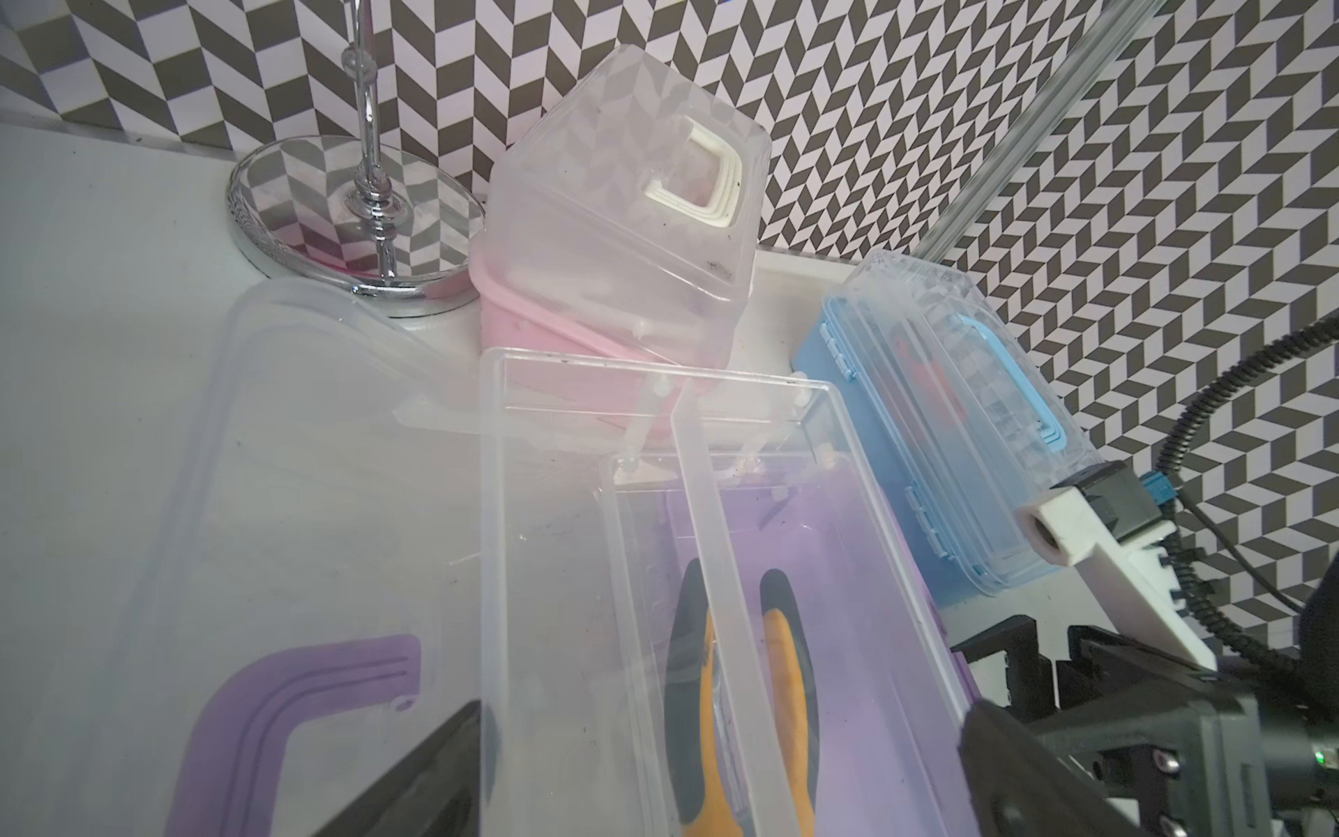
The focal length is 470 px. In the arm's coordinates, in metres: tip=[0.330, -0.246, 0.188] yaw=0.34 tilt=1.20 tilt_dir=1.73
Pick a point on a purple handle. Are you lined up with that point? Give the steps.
Purple handle: pixel (300, 684)
Where the gripper would land if it went straight down: (539, 785)
Gap right in the image ≈ -0.106 m
Gap up in the image ≈ 0.029 m
Image right, in the arm's axes = (cos(yaw), sin(yaw)) = (cos(0.34), sin(0.34)) = (0.943, 0.333)
Image up, in the arm's axes = (-sin(yaw), cos(yaw)) = (-0.333, 0.943)
Move = gap right * image right + gap up * image up = -0.106 * (0.943, 0.333) + 0.029 * (-0.333, 0.943) = (-0.110, -0.008) m
Target = tip + move = (0.330, -0.246) + (-0.110, -0.008) = (0.220, -0.254) m
Distance to move = sqrt((-0.110)^2 + (-0.008)^2) = 0.110 m
Lined up (within 0.02 m)? 0.110 >= 0.02, so no
